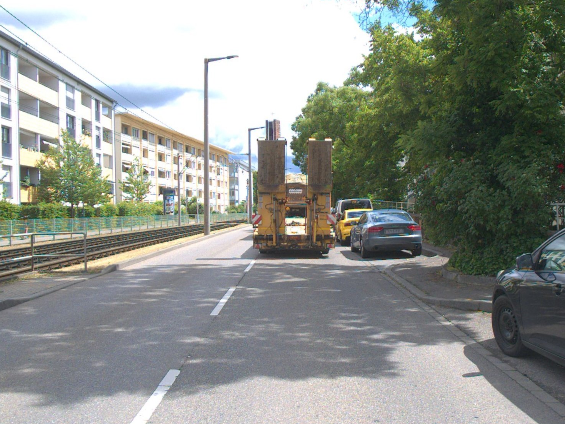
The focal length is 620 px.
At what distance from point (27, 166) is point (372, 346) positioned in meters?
47.6

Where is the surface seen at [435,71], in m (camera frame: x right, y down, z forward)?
(3.30, -2.88, 13.29)

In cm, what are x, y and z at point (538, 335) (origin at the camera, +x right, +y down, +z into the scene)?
(245, 113, 589)

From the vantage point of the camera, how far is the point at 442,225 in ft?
44.0

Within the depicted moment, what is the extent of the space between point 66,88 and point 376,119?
35390 mm

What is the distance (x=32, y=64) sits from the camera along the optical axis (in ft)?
166

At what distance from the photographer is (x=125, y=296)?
35.1 ft

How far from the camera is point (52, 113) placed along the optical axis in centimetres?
5597

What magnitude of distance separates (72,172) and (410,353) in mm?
46720

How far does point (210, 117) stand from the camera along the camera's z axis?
3565 cm

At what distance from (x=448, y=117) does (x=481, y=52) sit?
164 centimetres

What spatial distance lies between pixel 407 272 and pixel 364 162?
25622mm

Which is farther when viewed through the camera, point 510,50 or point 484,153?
point 484,153

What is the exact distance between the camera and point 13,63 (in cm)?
4691

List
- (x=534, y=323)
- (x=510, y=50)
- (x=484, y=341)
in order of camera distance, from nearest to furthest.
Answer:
(x=534, y=323), (x=484, y=341), (x=510, y=50)

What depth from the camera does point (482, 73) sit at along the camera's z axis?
1035 cm

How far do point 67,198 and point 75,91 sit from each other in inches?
546

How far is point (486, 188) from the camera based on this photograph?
1037 centimetres

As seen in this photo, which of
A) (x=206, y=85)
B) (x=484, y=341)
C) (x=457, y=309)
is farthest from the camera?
(x=206, y=85)

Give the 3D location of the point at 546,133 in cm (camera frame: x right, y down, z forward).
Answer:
(476, -135, 1104)

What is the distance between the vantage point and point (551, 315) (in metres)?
5.45

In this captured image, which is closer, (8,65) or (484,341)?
(484,341)

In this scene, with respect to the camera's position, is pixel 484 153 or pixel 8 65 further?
pixel 8 65
